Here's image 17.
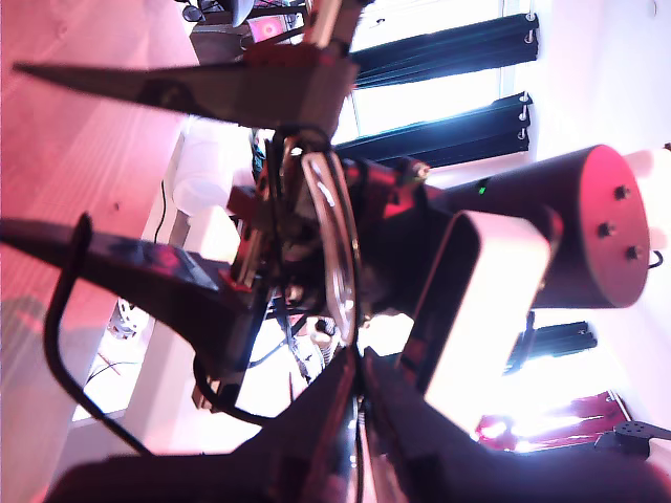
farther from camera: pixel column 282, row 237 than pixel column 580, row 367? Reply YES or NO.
NO
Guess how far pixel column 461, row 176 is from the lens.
14.3 ft, roughly.
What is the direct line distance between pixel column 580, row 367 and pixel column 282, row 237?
It's about 13.7 ft.
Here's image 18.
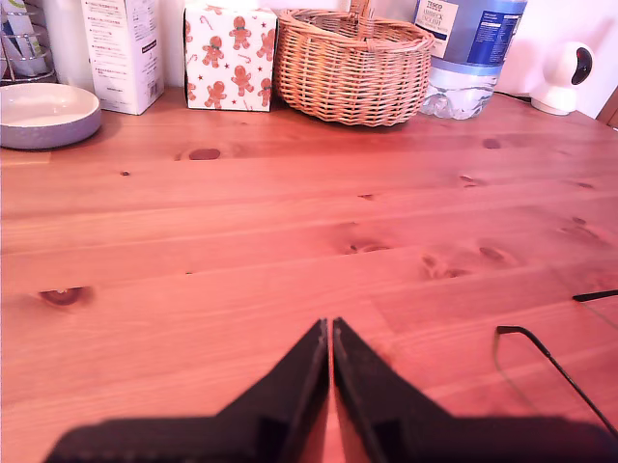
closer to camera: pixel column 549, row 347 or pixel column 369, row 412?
That's pixel column 369, row 412.
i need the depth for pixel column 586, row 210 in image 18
It's 1.7 ft away.
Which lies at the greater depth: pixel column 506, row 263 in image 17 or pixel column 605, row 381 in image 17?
It would be pixel column 605, row 381 in image 17.
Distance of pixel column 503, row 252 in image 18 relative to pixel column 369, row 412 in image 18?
Somewhere around 1.3 ft.
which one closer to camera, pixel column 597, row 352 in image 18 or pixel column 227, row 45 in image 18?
Going with pixel column 597, row 352 in image 18.
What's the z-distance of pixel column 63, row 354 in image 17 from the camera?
0.8 ft from the camera.
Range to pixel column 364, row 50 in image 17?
About 12.4 ft from the camera.
